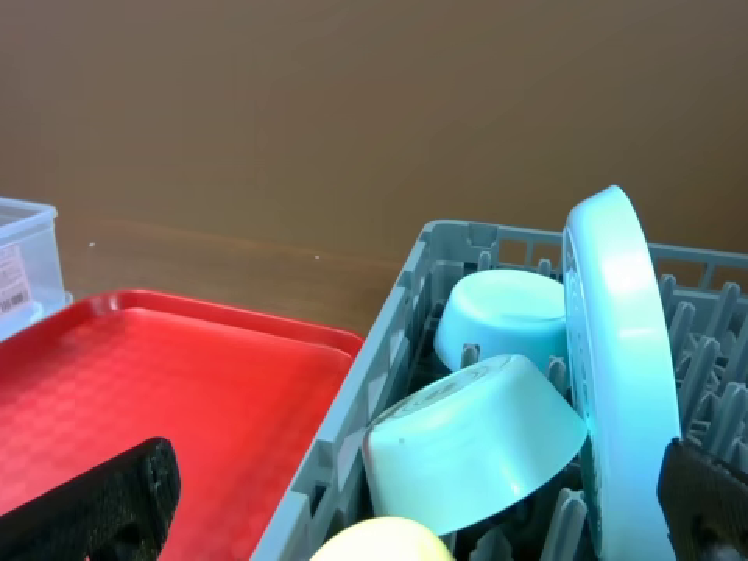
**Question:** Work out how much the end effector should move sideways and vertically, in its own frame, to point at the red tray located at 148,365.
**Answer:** 22.6 cm left and 16.7 cm down.

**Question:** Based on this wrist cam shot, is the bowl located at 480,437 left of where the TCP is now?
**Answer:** No.

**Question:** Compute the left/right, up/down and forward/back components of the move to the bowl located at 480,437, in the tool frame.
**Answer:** 2.5 cm right, 7.6 cm down and 9.3 cm forward.

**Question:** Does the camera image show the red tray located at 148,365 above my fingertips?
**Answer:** Yes.

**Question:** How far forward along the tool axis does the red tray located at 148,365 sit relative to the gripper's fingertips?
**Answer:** 27.6 cm.

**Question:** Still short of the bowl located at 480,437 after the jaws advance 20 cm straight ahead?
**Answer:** No.

